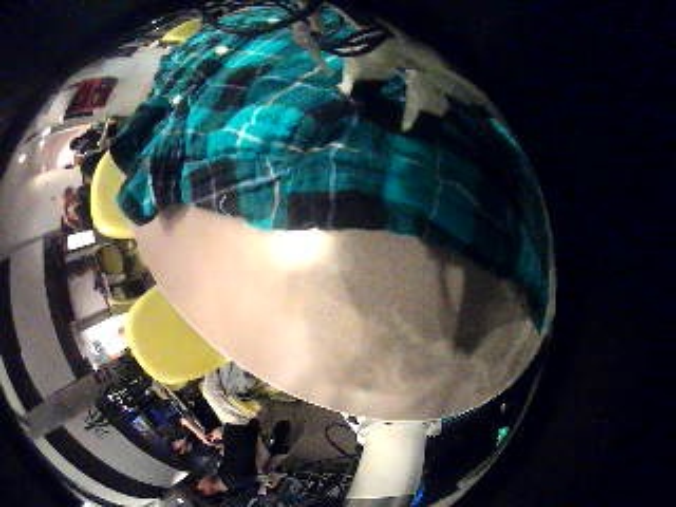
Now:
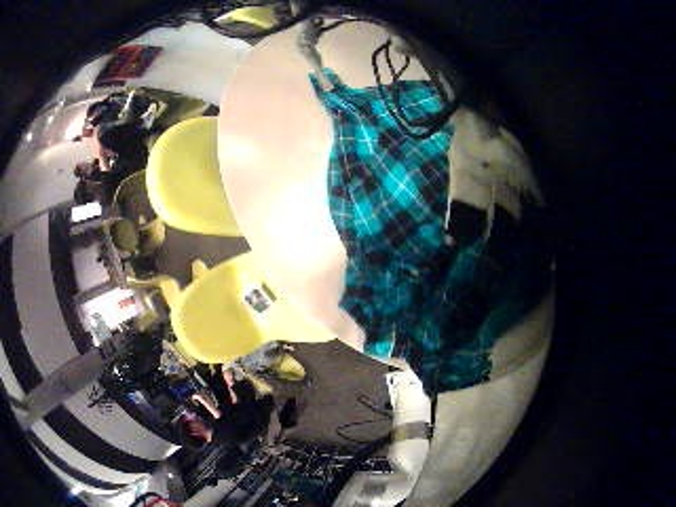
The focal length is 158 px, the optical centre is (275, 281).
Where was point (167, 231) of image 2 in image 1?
hidden
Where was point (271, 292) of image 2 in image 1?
hidden
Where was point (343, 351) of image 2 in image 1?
hidden
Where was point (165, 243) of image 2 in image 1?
hidden
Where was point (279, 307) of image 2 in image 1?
hidden
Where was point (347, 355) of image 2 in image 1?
hidden
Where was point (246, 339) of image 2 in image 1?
[206, 357]
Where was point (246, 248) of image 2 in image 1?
hidden
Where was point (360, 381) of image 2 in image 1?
hidden
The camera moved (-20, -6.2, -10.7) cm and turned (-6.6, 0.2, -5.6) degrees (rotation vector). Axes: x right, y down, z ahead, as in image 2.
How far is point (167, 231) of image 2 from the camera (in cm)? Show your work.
Match in image 1: hidden, so can't triangulate
Depth ≈ 207.2 cm
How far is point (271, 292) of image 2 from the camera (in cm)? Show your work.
Match in image 1: hidden, so can't triangulate
Depth ≈ 76.9 cm
